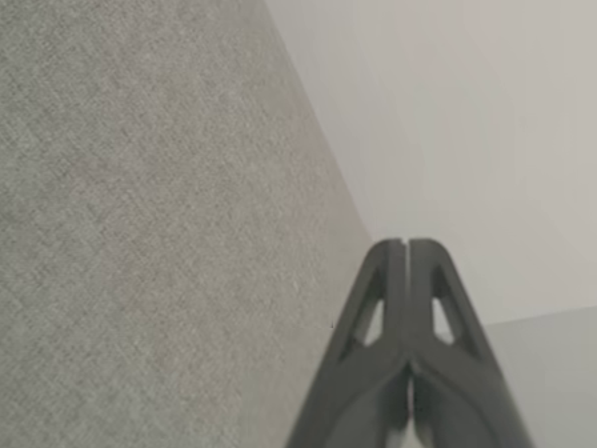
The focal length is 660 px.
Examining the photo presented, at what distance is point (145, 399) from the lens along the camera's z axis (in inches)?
9.09

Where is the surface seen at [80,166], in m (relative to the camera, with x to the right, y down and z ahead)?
(-0.069, -0.019, 0.222)

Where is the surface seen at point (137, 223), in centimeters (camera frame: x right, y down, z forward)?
(-5.5, -0.1, 24.1)

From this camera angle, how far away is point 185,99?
0.934ft

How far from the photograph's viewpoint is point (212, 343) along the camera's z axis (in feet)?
0.877

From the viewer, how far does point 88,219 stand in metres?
0.221

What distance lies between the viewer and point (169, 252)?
0.254 m

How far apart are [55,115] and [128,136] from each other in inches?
1.30

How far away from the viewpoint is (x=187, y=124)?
28.0 cm

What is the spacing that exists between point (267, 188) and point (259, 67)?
0.074m

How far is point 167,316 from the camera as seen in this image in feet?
0.808

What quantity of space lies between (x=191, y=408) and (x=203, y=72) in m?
0.144

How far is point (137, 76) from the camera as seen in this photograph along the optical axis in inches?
10.11

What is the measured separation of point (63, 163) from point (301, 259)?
162 millimetres

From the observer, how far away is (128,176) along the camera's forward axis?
0.242 metres

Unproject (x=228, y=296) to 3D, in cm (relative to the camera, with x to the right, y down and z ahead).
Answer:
(-2.8, 2.9, 28.3)
